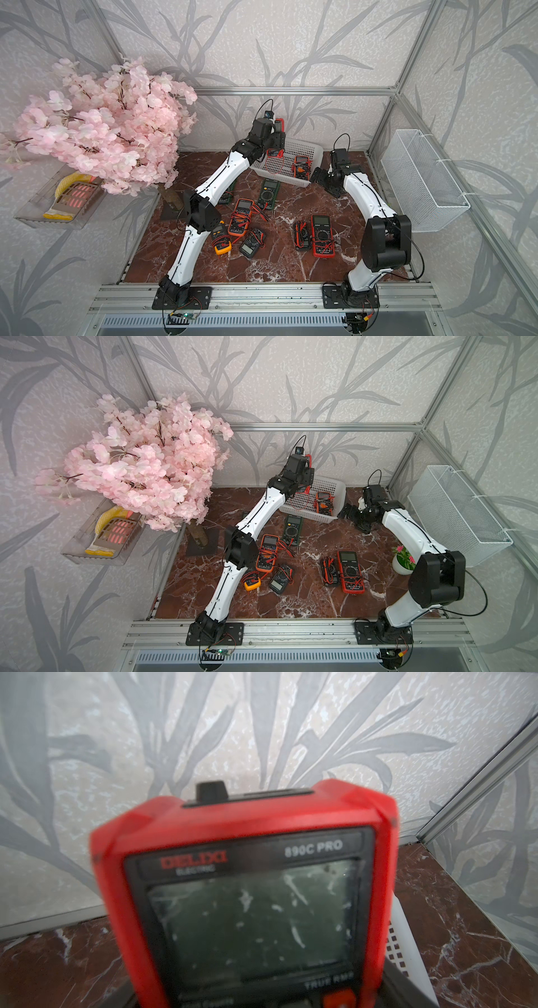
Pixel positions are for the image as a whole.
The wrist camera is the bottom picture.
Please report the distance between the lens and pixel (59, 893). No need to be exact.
0.32 m
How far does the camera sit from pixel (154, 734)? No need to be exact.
0.20 m
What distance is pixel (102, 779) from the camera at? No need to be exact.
0.21 m
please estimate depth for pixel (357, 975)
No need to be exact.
0.06 m
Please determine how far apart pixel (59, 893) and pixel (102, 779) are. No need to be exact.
0.25 m
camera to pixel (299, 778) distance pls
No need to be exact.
0.30 m
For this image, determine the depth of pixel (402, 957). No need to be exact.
0.26 m
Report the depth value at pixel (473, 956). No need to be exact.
0.36 m
